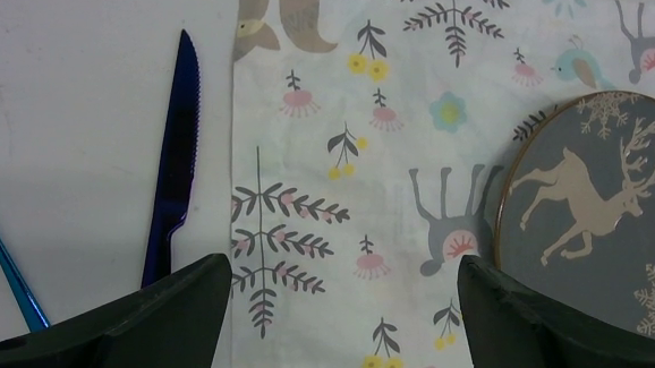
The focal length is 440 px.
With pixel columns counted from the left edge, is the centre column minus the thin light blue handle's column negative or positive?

Positive

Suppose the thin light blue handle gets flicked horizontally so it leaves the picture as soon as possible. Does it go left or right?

Left

